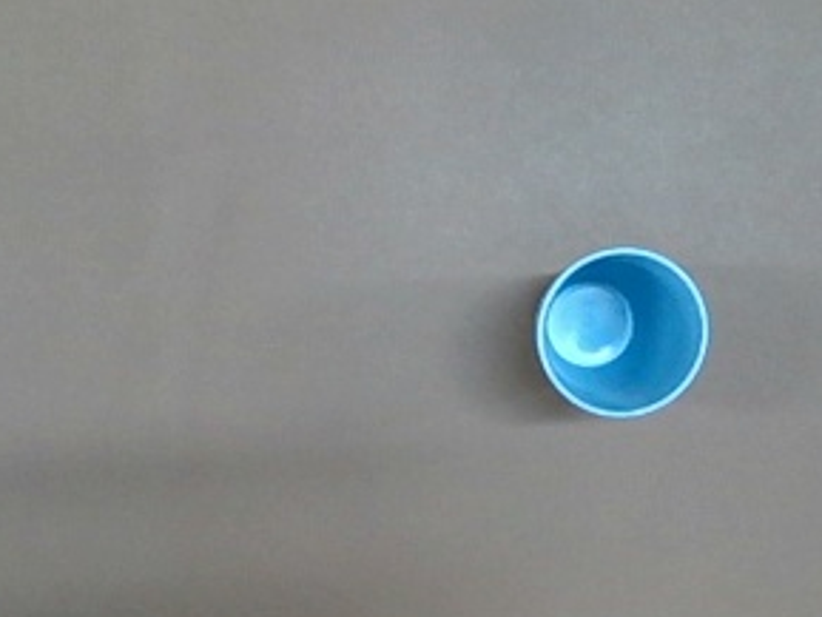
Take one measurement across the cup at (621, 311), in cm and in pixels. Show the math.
Real size ≈ 8.8 cm
Opposite edges: (621, 248), (621, 416)
Size in pixels = 416 − 248 = 168 px
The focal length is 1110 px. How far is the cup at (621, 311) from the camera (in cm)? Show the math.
Distance from the camera = focal length × real size ÷ size in pixels = 1110 × 8.8 ÷ 168 = 58.1 cm
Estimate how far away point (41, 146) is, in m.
0.603
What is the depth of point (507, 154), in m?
0.601
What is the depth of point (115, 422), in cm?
62.9
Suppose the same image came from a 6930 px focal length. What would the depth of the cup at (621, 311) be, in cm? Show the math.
Distance from the camera = focal length × real size ÷ size in pixels = 6930 × 8.8 ÷ 168 = 363.0 cm
